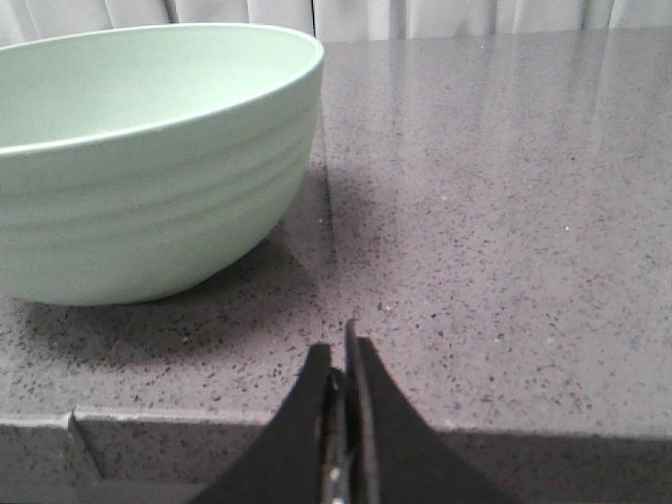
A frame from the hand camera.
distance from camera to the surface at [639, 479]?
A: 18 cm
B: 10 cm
A
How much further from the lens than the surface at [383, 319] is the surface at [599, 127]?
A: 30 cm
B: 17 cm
B
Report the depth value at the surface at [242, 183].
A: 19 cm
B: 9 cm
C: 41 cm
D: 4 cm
A
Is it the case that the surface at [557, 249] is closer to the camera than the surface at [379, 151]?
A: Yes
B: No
A
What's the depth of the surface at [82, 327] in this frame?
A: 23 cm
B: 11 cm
A
